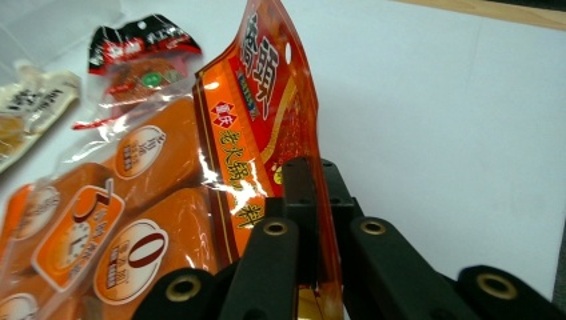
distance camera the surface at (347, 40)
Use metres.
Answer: 0.295 m
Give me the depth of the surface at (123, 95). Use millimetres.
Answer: 252 mm
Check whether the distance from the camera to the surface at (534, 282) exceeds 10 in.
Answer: No
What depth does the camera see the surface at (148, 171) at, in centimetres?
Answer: 18.8 cm
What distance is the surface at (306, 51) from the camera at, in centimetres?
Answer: 29.3 cm
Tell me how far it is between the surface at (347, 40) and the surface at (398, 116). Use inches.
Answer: 4.5 in
